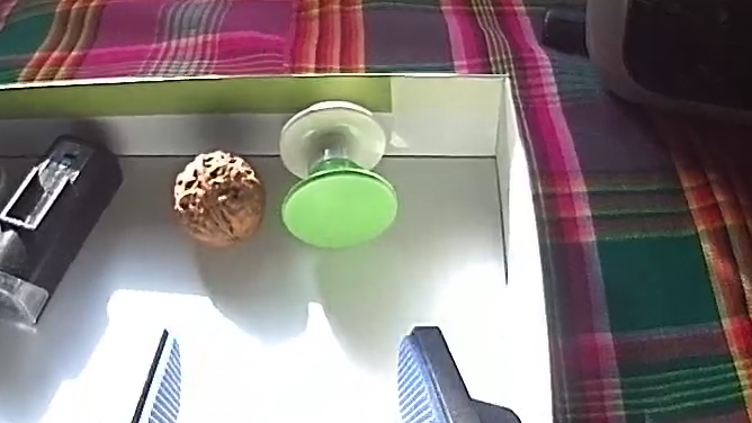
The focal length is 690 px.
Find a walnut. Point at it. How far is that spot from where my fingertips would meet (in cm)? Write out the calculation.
Where the fingertips would meet: pixel (289, 362), depth ≈ 12.9 cm
Walnut: pixel (222, 196), depth ≈ 20.2 cm
Ahead = object depth − fingertip depth = 20.2 − 12.9 = 7.3 cm
Right of the fingertips ≈ -1.9 cm
Down from the fingertips ≈ -2.9 cm
Straight-line distance = √(ahead² + right² + down²) = √(7.3² + (-1.9)² + (-2.9)²) = 8.1 cm
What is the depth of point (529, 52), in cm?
26.1
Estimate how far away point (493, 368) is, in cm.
17.1
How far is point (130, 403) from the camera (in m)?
0.094
